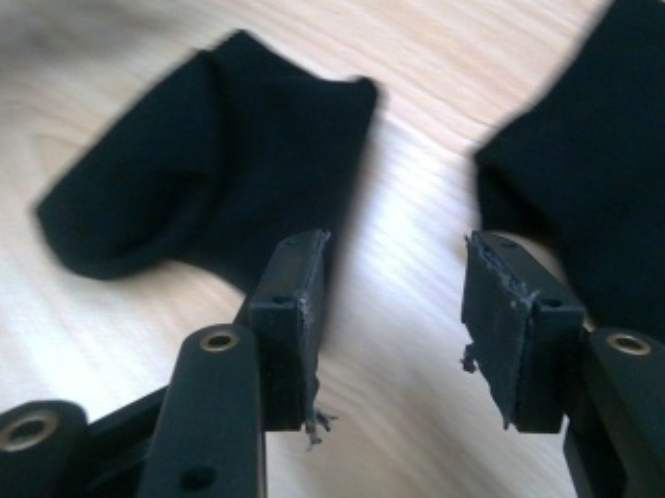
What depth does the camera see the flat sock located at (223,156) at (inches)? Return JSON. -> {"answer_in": 6.7}
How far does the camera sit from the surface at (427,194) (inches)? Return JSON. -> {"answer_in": 6.5}
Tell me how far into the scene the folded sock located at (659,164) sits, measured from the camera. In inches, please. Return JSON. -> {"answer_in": 5.8}
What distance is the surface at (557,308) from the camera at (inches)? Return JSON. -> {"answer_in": 2.8}
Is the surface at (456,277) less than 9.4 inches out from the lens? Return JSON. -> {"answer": true}
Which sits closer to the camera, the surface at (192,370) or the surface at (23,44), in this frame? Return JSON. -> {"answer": "surface at (192,370)"}
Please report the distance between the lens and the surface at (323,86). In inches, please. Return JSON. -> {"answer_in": 7.1}
